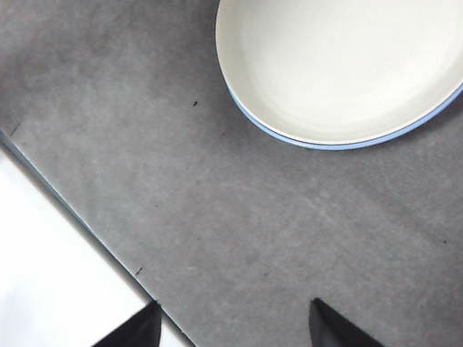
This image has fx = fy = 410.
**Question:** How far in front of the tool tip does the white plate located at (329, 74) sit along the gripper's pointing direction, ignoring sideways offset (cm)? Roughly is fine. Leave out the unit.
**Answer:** 24

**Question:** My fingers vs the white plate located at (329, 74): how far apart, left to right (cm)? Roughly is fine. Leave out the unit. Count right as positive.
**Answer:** 8

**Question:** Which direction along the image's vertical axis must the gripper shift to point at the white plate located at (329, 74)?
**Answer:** up

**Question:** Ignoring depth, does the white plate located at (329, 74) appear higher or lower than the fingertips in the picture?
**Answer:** higher

